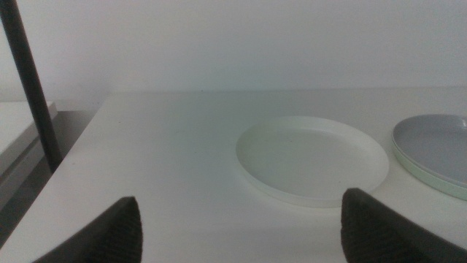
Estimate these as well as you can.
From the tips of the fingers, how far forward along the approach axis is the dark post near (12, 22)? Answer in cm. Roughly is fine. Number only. 28
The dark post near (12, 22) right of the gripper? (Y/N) N
